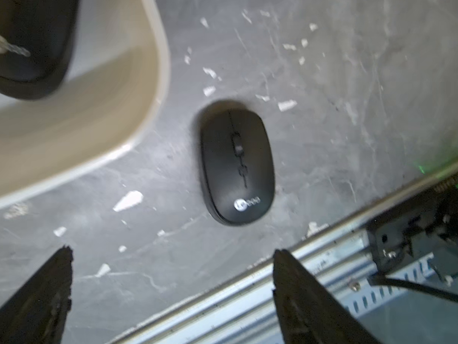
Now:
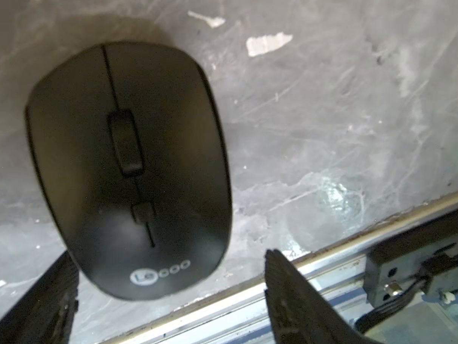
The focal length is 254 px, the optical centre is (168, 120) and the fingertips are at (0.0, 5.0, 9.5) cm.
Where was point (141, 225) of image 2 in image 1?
[242, 176]
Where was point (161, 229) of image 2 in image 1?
[249, 180]
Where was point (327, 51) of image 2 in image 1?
[312, 106]
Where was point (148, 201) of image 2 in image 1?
[244, 166]
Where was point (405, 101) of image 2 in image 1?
[356, 127]
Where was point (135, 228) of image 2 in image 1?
[239, 178]
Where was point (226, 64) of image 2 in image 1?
[270, 114]
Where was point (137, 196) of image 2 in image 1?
[240, 164]
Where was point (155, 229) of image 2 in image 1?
[247, 178]
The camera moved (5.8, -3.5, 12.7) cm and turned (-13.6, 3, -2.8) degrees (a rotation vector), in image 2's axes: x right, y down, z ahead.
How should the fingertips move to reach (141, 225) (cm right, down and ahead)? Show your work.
Same point in image 1: (242, 176)
Lens distortion: small
Without the rotation = (242, 176) rotated by (13.6, -3, 2.8) degrees = (225, 118)
Shift in y = 118 − 225 = -107 px
Pixels from centre = 118 − 120 = -2 px
Depth = (focal length × move down − pixels from centre × move ahead) / shift = (254 × (-3.5) − (-2) × 12.7) / (-107) = (-889 − (-25.4)) / (-107) = -863.6 / (-107) = 8.1 cm
Right of the camera ≈ -0.9 cm
Down from the camera ≈ 3.1 cm
Offset = (right, down, depth) − fingertips = (-0.9, 3.1, 8.1) − (0.0, 5.0, 9.5) = (-0.9, -1.9, -1.4) cm
Would closing now pinch that exact spot? no
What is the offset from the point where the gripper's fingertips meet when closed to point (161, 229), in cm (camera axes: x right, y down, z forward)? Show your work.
Same point in image 1: (249, 180)
Lens distortion: small
Without the rotation = (249, 180) rotated by (13.6, -3, 2.8) degrees = (231, 122)
Shift in y = 122 − 229 = -107 px
Pixels from centre = 122 − 120 = 2 px
Depth = (focal length × move down − pixels from centre × move ahead) / shift = (254 × (-3.5) − 2 × 12.7) / (-107) = (-889 − 25.4) / (-107) = -914.4 / (-107) = 8.5 cm
Right of the camera ≈ -0.2 cm
Down from the camera ≈ 3.4 cm
Offset = (right, down, depth) − fingertips = (-0.2, 3.4, 8.5) − (0.0, 5.0, 9.5) = (-0.2, -1.6, -1.0) cm
Would closing now pinch that exact spot? no
